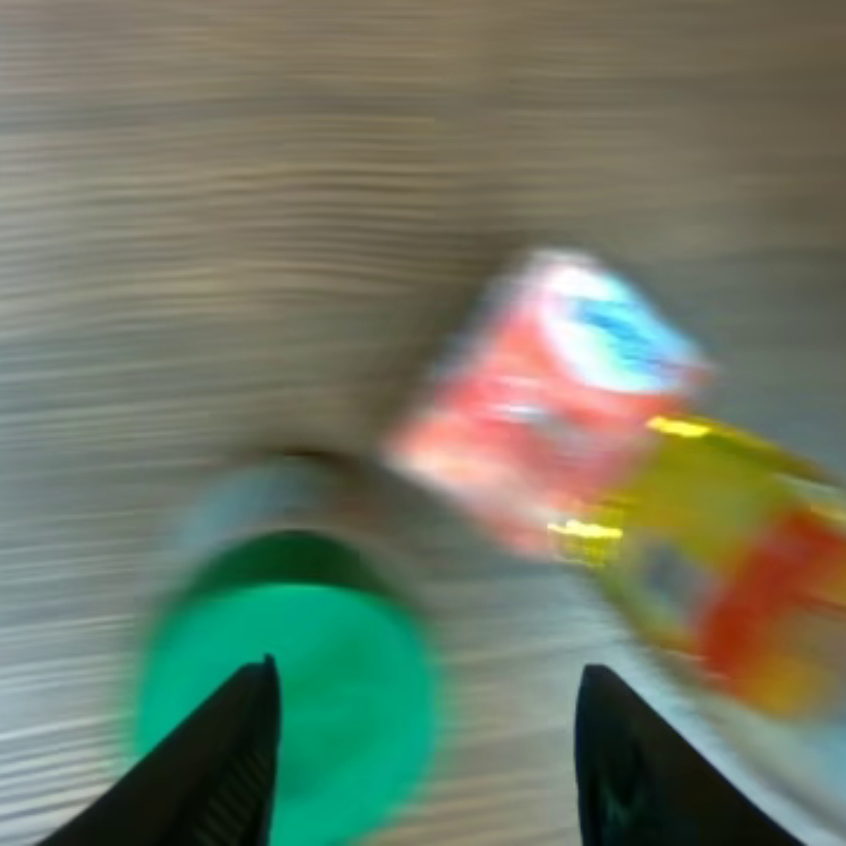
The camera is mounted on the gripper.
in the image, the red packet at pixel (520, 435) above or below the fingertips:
Above
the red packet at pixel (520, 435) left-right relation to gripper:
Right
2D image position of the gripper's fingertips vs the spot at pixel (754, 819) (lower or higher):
Higher
